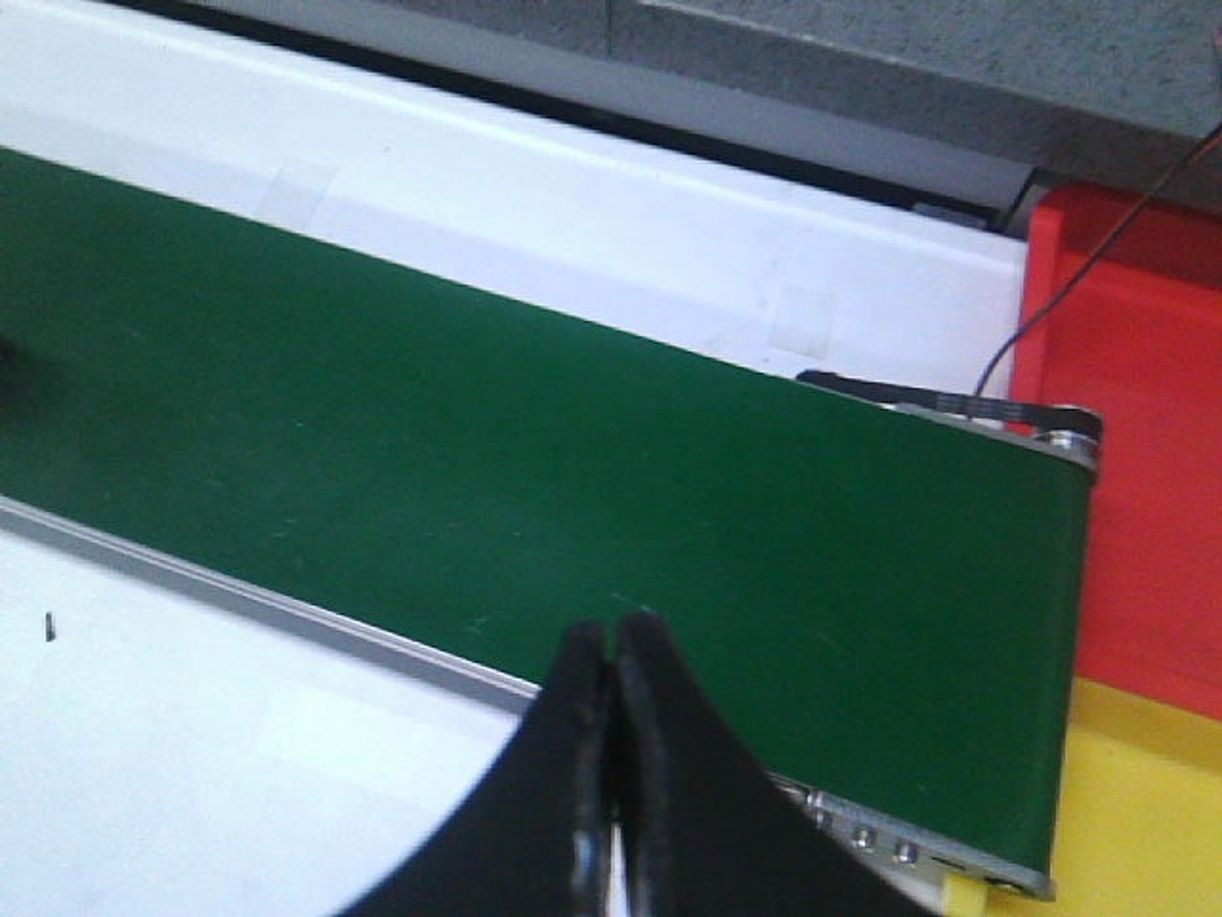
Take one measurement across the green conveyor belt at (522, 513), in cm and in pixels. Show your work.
Real size ≈ 14.1 cm
Endpoints: (477, 660), (581, 322)
Size in pixels = √((581 − 477)² + (660 − 322)²) = 354 px
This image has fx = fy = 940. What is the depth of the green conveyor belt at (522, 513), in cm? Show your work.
Distance = focal length × real size ÷ size in pixels = 940 × 14.1 ÷ 354 = 37.4 cm
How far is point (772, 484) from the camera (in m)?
0.354
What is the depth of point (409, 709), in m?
0.384
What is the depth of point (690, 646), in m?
0.326
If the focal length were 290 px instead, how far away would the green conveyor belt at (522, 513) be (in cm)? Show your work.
Distance = focal length × real size ÷ size in pixels = 290 × 14.1 ÷ 354 = 11.6 cm
